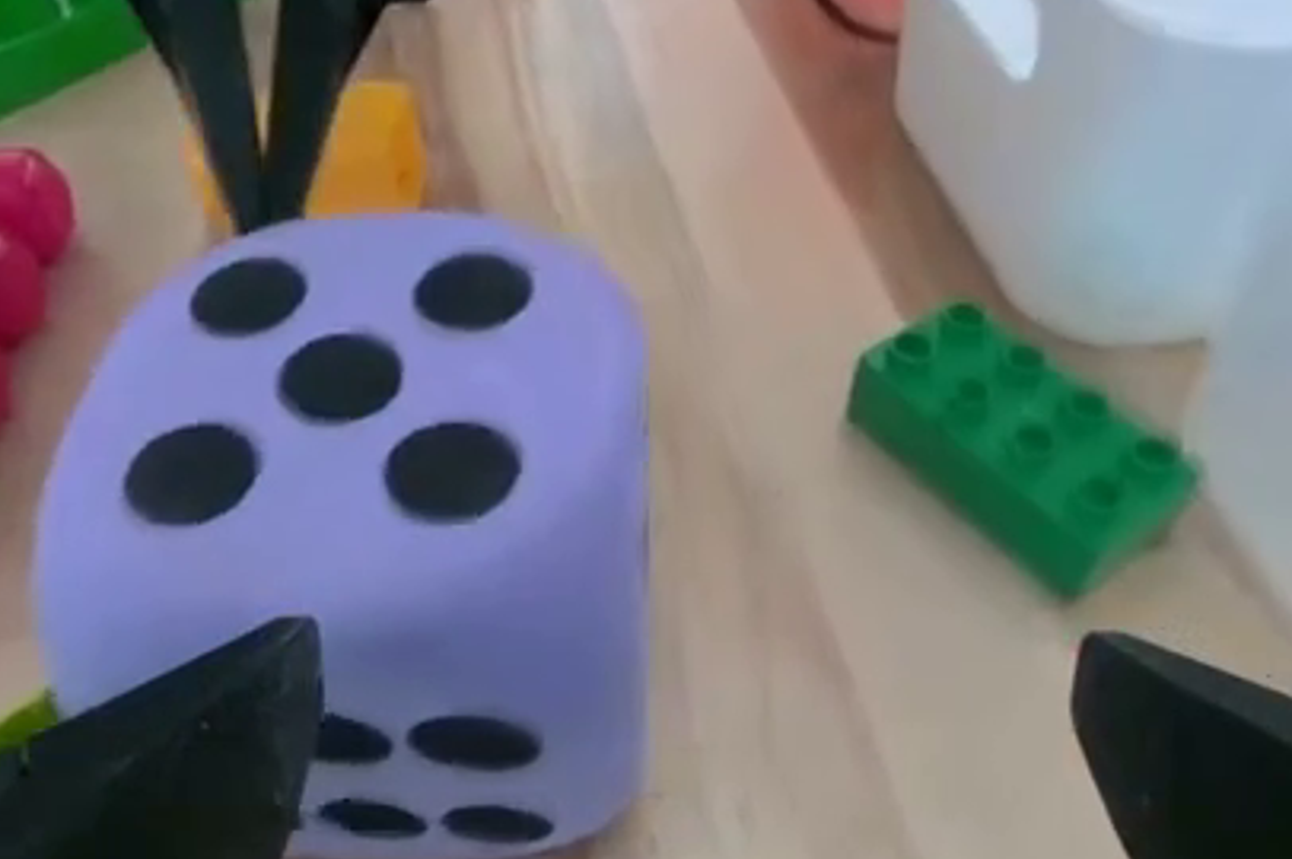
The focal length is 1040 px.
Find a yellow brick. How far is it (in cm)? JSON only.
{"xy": [373, 154], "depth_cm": 25.9}
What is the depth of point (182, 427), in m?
0.131
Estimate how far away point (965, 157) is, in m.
0.264
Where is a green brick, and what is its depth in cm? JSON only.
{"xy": [1061, 475], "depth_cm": 19.9}
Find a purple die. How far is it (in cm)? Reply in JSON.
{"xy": [354, 456], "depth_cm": 12.6}
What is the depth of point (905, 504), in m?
0.220
